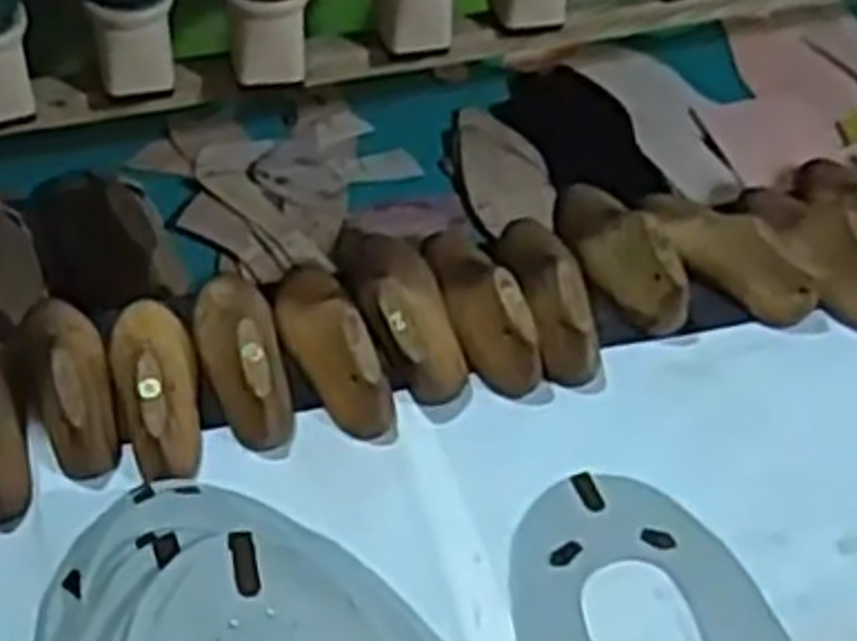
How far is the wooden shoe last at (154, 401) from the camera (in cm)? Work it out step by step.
Endpoints: (141, 300), (174, 480)
True size ≈ 11.3 cm
Size in pixels = √((174 − 141)² + (480 − 300)²) = 183 px
Focal length ≈ 1290 px
Distance = focal length × true size ÷ size in pixels = 1290 × 11.3 ÷ 183 = 79.7 cm
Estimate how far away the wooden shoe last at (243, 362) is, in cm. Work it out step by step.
Endpoints: (219, 274), (268, 454)
True size ≈ 11.8 cm
Size in pixels = √((268 − 219)² + (454 − 274)²) = 187 px
Distance = focal length × true size ÷ size in pixels = 1290 × 11.8 ÷ 187 = 81.4 cm
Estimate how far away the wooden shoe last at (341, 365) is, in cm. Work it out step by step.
Endpoints: (285, 275), (393, 436)
True size ≈ 12.4 cm
Size in pixels = √((393 − 285)² + (436 − 275)²) = 194 px
Distance = focal length × true size ÷ size in pixels = 1290 × 12.4 ÷ 194 = 82.5 cm
